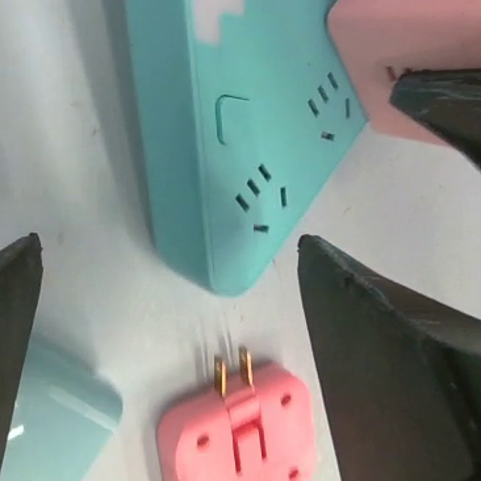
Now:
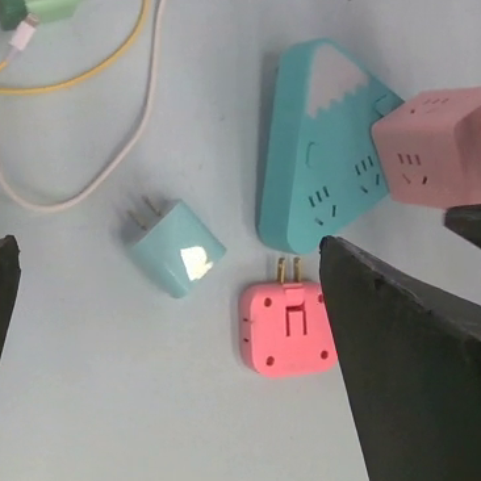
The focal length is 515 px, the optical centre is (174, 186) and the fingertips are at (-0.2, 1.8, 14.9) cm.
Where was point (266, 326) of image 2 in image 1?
[203, 477]
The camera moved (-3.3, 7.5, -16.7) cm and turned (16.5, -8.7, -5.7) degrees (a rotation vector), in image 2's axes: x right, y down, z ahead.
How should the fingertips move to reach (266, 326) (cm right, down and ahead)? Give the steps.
Same point in image 1: (203, 477)
Lens distortion: small
Without the rotation = (203, 477) rotated by (-16.5, 8.7, 5.7) degrees = (255, 734)
Parallax in y = 734 − 326 = 408 px
Pixels from centre = 734 − 186 = 548 px
Depth = (focal length × move down − pixels from centre × move ahead) ÷ parallax = (515 × 7.5 − 548 × (-16.7)) ÷ 408 = (3862.5 − (-9151.6)) ÷ 408 = 13014.1 ÷ 408 = 31.9 cm
Right of the camera = (x − centre x) × depth ÷ focal length = (266 − 174) × 31.9 ÷ 515 = 5.7 cm
Down from the camera = (y − centre y) × depth ÷ focal length = (326 − 186) × 31.9 ÷ 515 = 8.7 cm
From the fingertips = (right, down, depth) − fingertips = (5.7, 8.7, 31.9) − (-0.2, 1.8, 14.9) = (5.9, 6.9, 17.0) cm
Between the fingers? no
